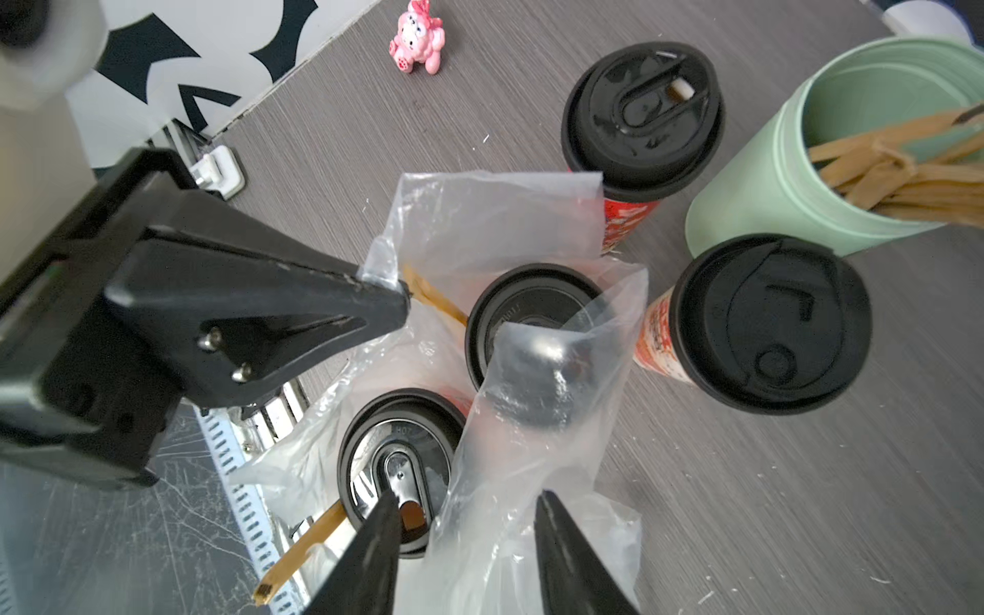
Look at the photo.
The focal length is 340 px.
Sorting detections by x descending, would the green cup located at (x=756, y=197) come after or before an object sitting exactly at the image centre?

before

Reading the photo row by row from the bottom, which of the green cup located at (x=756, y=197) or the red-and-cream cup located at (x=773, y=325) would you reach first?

the red-and-cream cup

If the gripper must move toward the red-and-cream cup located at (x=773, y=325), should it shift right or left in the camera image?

right

